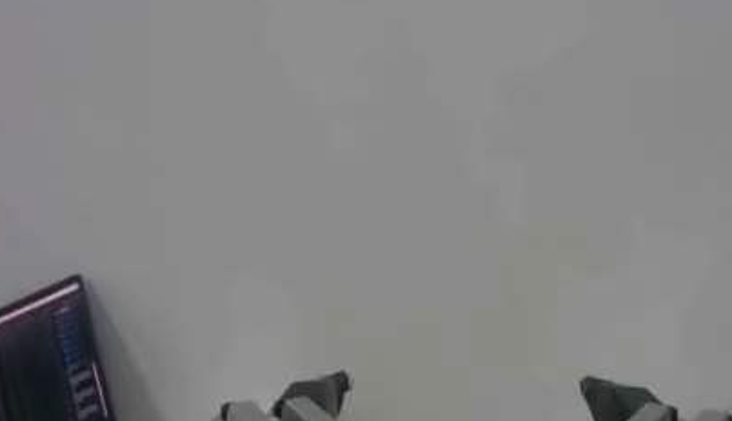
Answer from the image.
Answer this for the image: the spot at (171,389) closer to the camera than the spot at (395,167)?
=> no
Length of the straight line joining the spot at (171,389) and the spot at (273,118)?
=> It comes to 15.0 in.
i need the depth for the spot at (273,13)
=> 28.3 in.
Find the distance between the spot at (614,204) and the camera.
=> Around 25.4 in.
